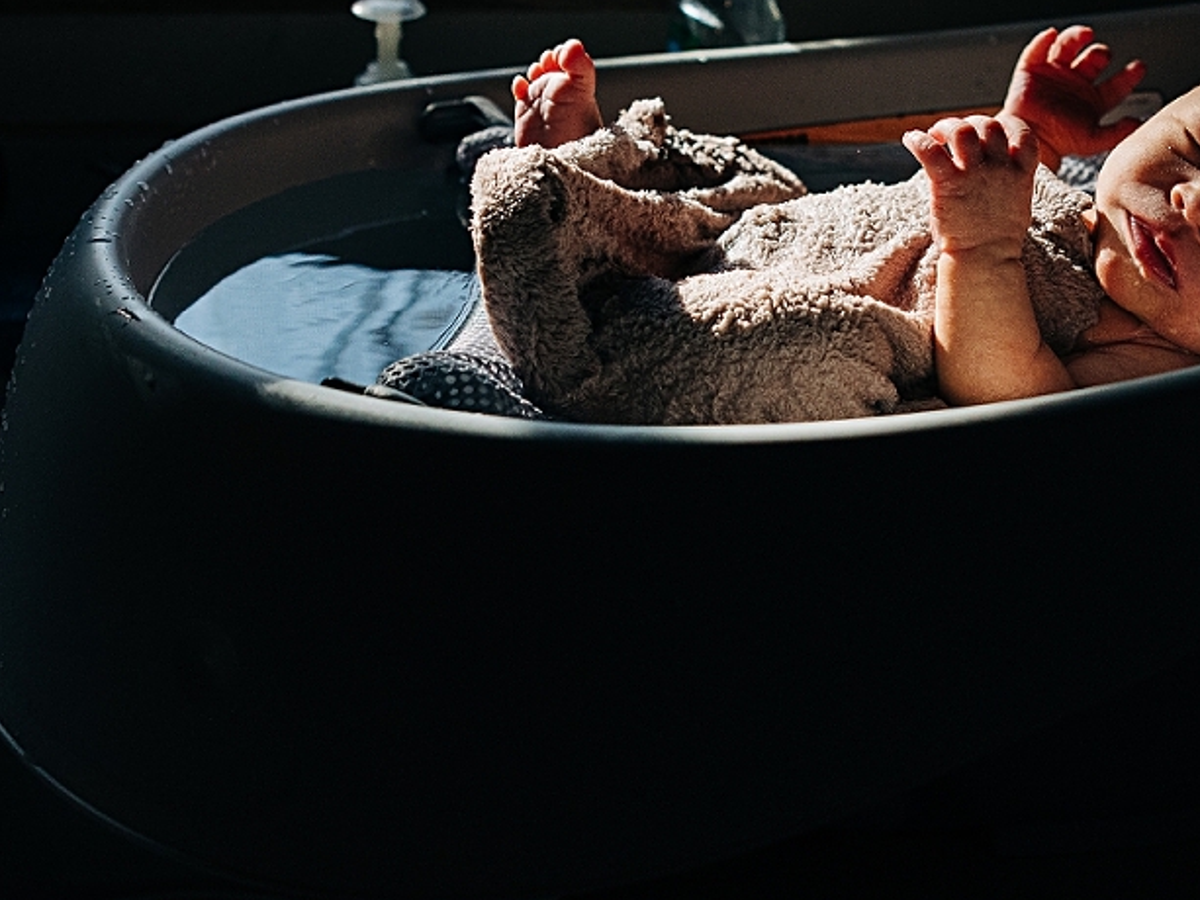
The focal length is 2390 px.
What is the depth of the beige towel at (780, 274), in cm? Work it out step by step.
Edge pixels: (474, 258), (1093, 258)
Physical span ≈ 21.7 cm
Span in pixels = 1093 - 474 = 619 px
Depth = focal length * physical span / span in pixels = 2390 * 21.7 / 619 = 83.8 cm
